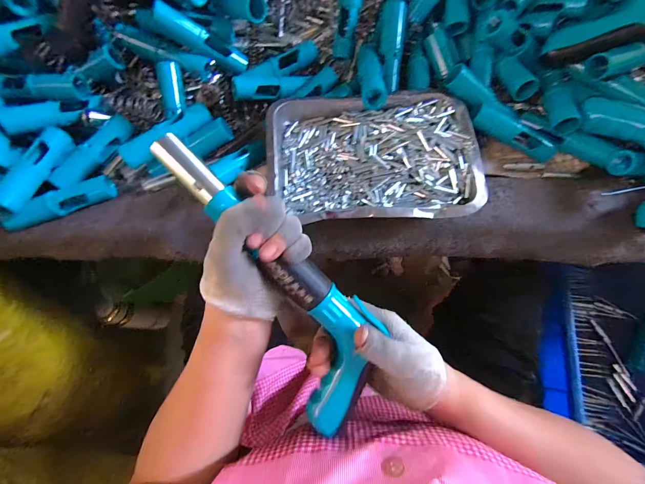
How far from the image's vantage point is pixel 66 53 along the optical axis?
0.357 meters

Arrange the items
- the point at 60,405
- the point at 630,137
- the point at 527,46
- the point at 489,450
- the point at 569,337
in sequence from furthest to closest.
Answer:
the point at 60,405
the point at 569,337
the point at 527,46
the point at 630,137
the point at 489,450

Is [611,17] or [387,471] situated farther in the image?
[611,17]

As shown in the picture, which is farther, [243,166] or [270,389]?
[270,389]

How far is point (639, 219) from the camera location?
339 millimetres

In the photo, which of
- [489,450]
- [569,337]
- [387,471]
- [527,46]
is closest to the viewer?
[387,471]

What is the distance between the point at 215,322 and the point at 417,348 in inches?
6.77

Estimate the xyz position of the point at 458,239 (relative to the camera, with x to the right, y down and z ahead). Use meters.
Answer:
(0.178, -0.003, 0.376)

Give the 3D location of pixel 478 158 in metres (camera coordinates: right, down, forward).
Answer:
(0.188, -0.100, 0.345)

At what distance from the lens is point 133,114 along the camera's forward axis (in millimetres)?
390

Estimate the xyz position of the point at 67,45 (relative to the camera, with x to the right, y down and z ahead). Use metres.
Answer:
(-0.315, -0.242, 0.357)

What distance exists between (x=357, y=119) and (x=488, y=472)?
0.386m

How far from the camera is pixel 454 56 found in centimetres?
40.7

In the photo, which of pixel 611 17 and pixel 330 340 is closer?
pixel 330 340

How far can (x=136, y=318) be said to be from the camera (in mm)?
757

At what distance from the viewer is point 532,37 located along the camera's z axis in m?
0.381

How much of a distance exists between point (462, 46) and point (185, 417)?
56.0 centimetres

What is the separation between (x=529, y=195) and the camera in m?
0.368

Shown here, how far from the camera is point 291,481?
0.713 ft

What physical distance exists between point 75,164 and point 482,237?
534 mm

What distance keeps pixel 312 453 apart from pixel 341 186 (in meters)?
0.277

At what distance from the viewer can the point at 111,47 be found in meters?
0.375

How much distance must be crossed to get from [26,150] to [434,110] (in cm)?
50.7
